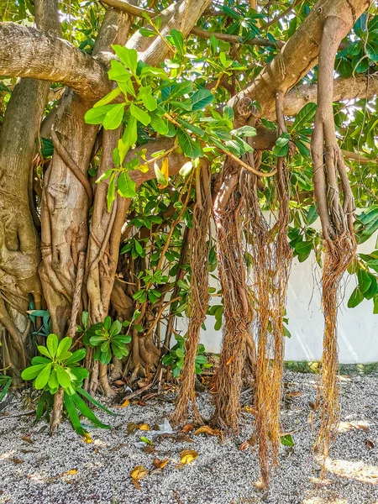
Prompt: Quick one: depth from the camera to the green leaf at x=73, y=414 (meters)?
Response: 2.561 meters

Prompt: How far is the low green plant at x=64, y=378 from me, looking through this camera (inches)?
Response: 95.3 inches

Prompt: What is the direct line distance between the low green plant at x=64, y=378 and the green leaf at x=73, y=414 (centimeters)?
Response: 25.0 centimeters

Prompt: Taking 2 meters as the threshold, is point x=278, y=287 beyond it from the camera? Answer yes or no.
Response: yes

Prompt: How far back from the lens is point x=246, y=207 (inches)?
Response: 97.6 inches

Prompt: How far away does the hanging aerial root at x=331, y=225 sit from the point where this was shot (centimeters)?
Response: 216.3 centimeters

